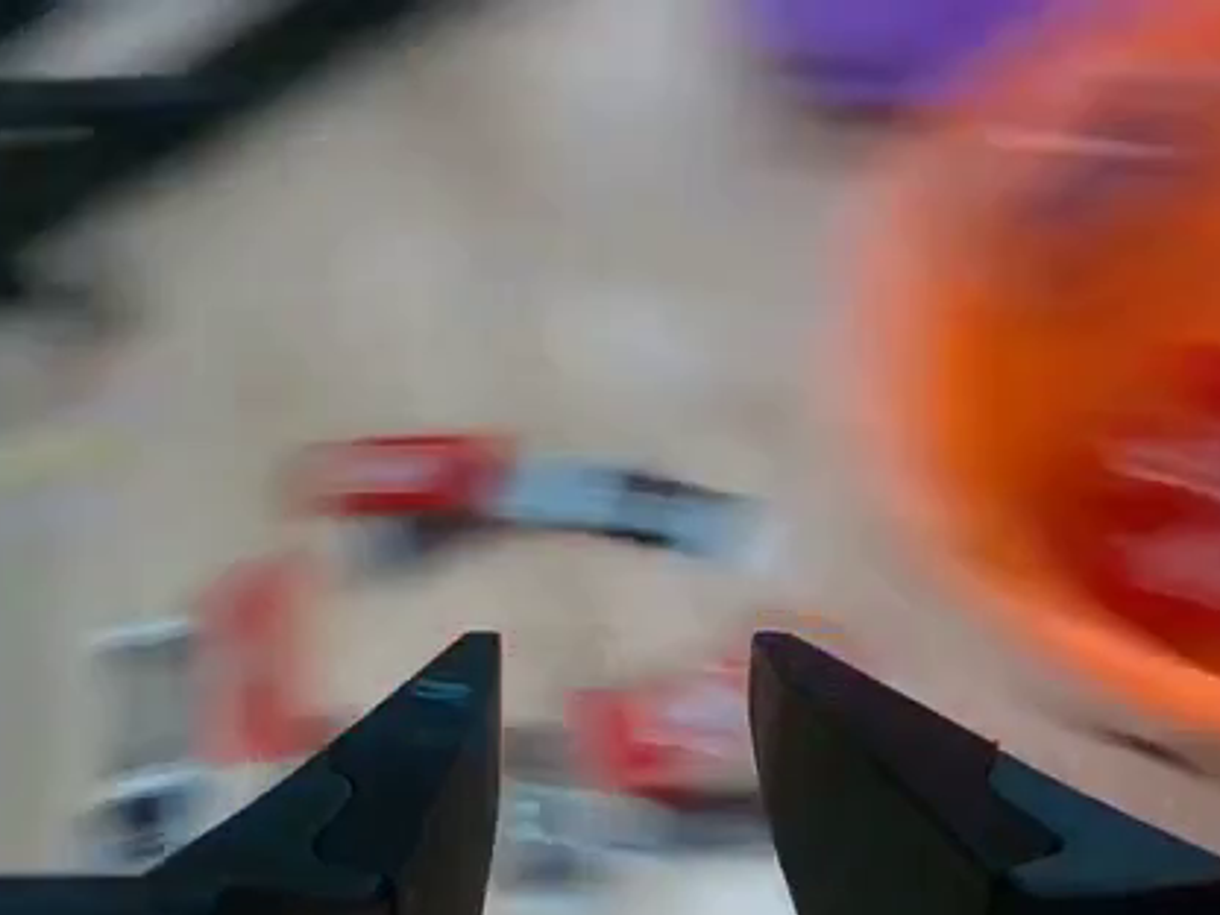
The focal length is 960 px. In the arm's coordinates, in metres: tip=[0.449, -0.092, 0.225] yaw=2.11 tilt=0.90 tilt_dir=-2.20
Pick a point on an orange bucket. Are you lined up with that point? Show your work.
Orange bucket: pixel (1203, 186)
Spot straight below the gripper: (916, 868)
Offset right in the picture: about 0.104 m
Offset up in the picture: about 0.152 m
Picture right, in the arm's axes = (cos(yaw), sin(yaw)) = (cos(2.11), sin(2.11)) = (-0.513, 0.858)
Picture up, in the arm's axes = (-sin(yaw), cos(yaw)) = (-0.858, -0.513)
Move = offset right * picture right + offset up * picture up = 0.104 * (-0.513, 0.858) + 0.152 * (-0.858, -0.513) = (-0.184, 0.011) m
Goal = tip + move = (0.449, -0.092) + (-0.184, 0.011) = (0.265, -0.081) m
Length of the move = sqrt((-0.184)^2 + 0.011^2) = 0.184 m
Lined up (within 0.02 m)? 0.184 >= 0.02, so no
